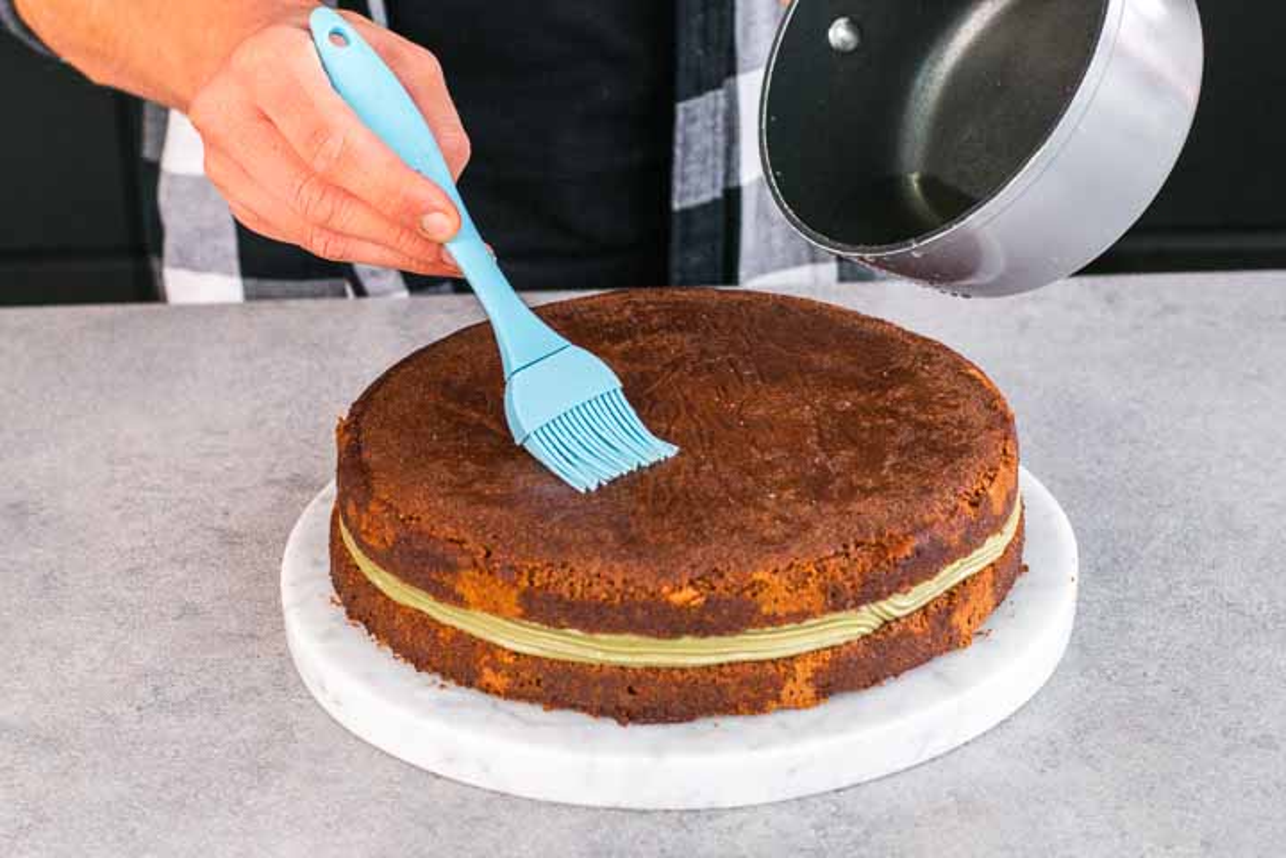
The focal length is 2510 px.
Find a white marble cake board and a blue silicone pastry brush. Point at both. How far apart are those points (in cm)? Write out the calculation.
White marble cake board: pixel (701, 744), depth ≈ 87.5 cm
Blue silicone pastry brush: pixel (531, 351), depth ≈ 94.9 cm
Gap across the image ≈ 15.3 cm
Depth gap = 94.9 − 87.5 = 7.4 cm
Total distance = √(gap across the image² + depth gap²) = √(15.3² + 7.4²) = 17.0 cm
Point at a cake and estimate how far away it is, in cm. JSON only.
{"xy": [690, 542], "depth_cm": 87.5}
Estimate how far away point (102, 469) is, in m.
1.099
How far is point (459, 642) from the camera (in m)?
0.902
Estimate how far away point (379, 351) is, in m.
1.208
